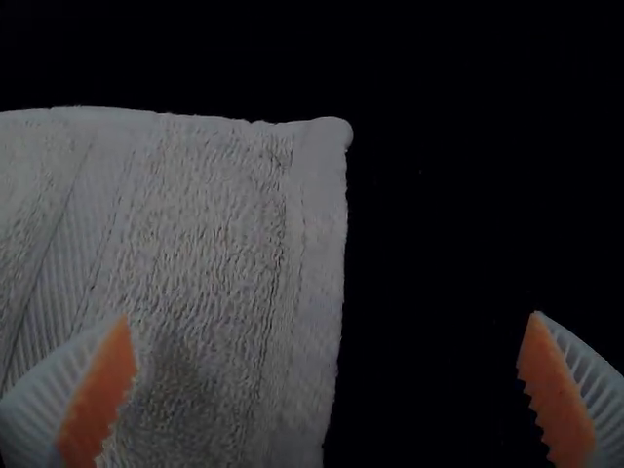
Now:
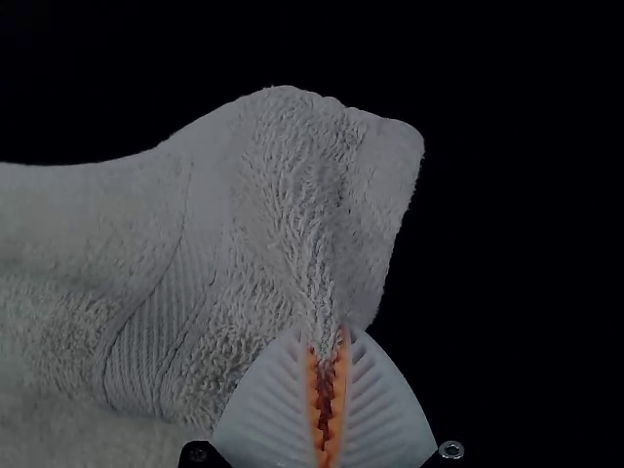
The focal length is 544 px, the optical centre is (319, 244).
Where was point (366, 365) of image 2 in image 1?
moved
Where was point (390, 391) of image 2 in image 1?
moved
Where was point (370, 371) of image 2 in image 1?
moved
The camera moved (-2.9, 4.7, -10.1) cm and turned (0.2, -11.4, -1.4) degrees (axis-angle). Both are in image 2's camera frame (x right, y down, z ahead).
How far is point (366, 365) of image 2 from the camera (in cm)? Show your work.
In image 1: it moved, so can't triangulate
Depth by eye ~ 10.8 cm
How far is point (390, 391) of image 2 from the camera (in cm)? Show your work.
In image 1: it moved, so can't triangulate
Depth by eye ~ 10.3 cm
